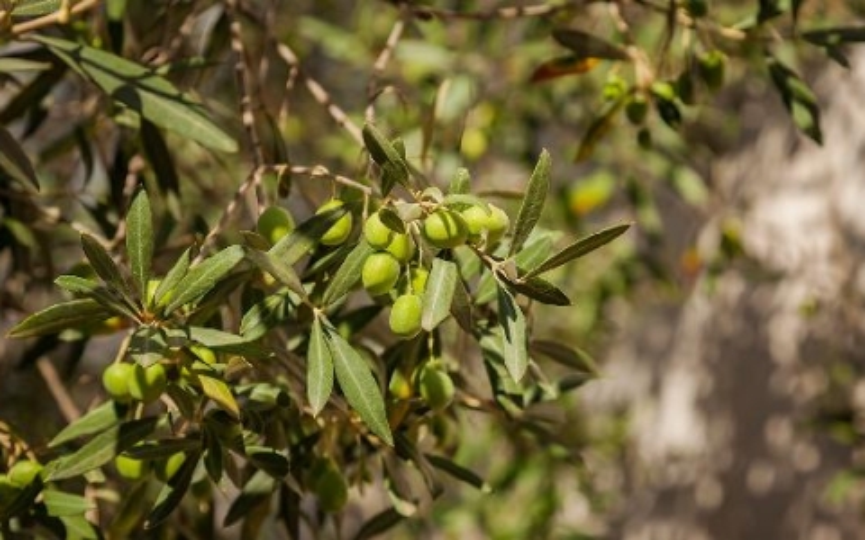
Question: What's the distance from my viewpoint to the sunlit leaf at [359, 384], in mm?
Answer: 587 mm.

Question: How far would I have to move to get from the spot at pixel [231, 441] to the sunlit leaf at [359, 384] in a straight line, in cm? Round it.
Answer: 6 cm.

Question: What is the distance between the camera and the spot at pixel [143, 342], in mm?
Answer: 572 mm.

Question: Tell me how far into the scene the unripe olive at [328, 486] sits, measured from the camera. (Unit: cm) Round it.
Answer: 66 cm.

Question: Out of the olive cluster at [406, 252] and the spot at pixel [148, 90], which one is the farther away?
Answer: The spot at pixel [148, 90].

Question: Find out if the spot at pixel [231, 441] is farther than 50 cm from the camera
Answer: Yes.

